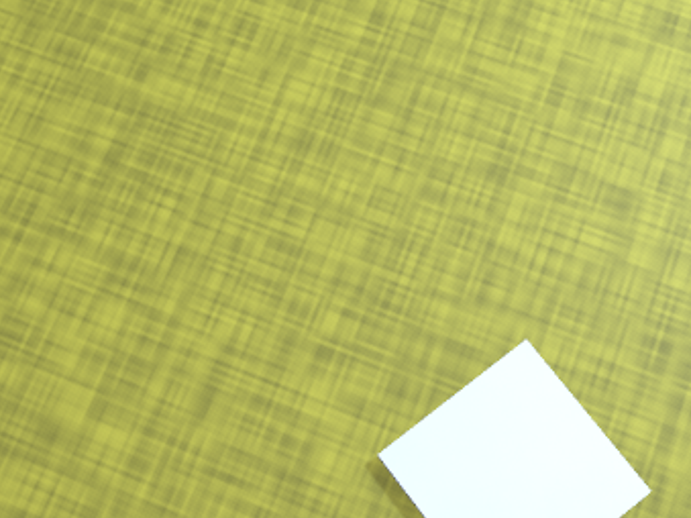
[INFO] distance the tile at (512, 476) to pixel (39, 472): 15.3 cm
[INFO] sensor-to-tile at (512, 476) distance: 37.7 cm
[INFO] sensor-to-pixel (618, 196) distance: 40.8 cm
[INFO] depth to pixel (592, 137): 41.4 cm
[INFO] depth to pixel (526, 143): 41.4 cm
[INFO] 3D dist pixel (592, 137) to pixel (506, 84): 3.5 cm
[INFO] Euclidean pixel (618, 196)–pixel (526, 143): 3.6 cm
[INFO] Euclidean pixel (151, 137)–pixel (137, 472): 11.6 cm
